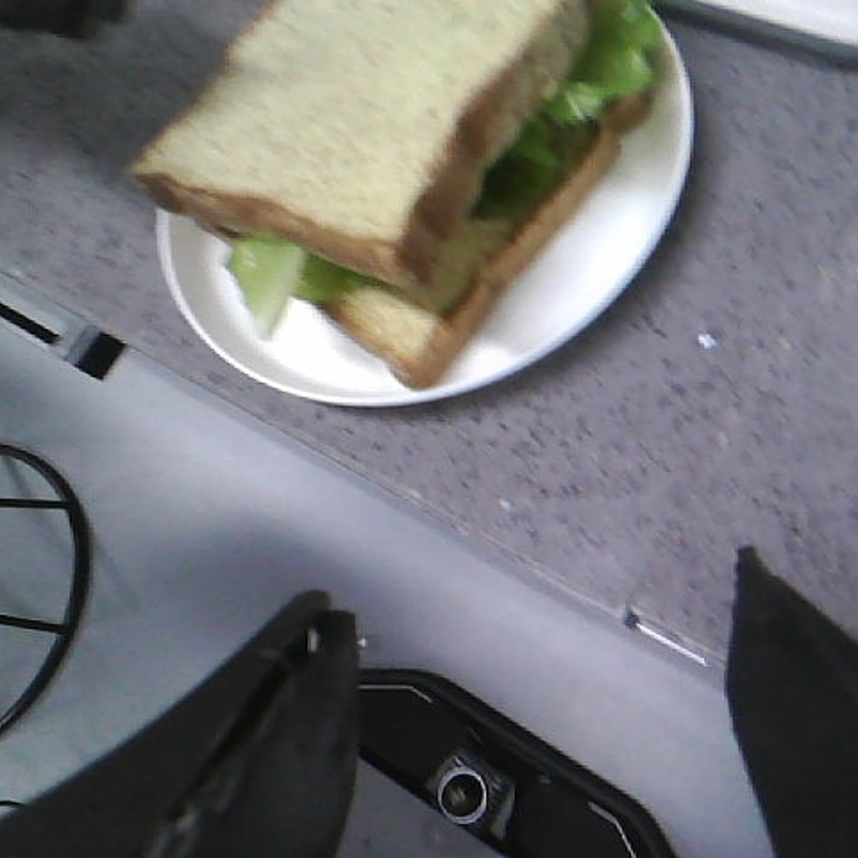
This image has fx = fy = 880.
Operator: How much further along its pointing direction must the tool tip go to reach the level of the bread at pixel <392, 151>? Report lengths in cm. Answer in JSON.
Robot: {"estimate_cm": 14.3}
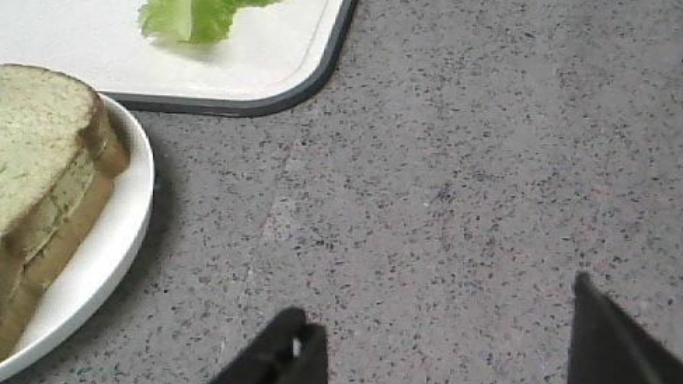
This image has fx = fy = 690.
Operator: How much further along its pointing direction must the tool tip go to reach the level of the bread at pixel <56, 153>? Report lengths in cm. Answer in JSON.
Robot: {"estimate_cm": 19.6}
